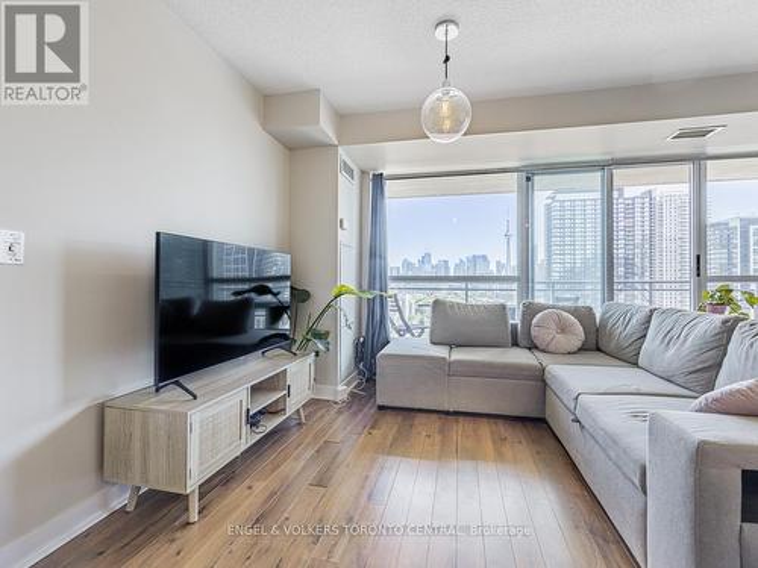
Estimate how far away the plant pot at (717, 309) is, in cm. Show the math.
Edges: (705, 307), (729, 309)
Real size ≈ 19.9 cm
Size in the image = √((729 - 705)² + (309 - 307)²) = 24 px
Focal length ≈ 350 px
Distance = focal length · real size / size in the image = 350 · 19.9 / 24 = 290.2 cm
